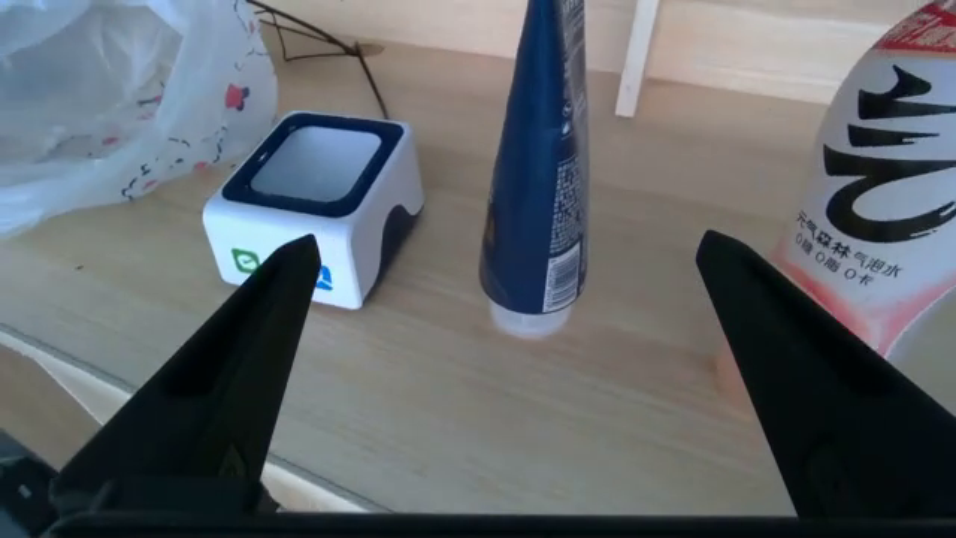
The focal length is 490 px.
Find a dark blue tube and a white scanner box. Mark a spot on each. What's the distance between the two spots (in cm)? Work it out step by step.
Dark blue tube: pixel (539, 165), depth ≈ 18.2 cm
White scanner box: pixel (318, 209), depth ≈ 26.5 cm
Difference across the image ≈ 10.9 cm
Depth difference = 26.5 - 18.2 = 8.3 cm
Total distance = √(difference across the image² + depth difference²) = √(10.9² + 8.3²) = 13.7 cm
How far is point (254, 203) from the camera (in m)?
0.272
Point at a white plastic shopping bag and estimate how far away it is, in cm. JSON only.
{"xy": [103, 90], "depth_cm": 49.1}
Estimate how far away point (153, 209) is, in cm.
36.3
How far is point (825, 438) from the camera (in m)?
0.080
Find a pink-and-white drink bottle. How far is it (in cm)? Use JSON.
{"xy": [882, 224], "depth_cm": 15.2}
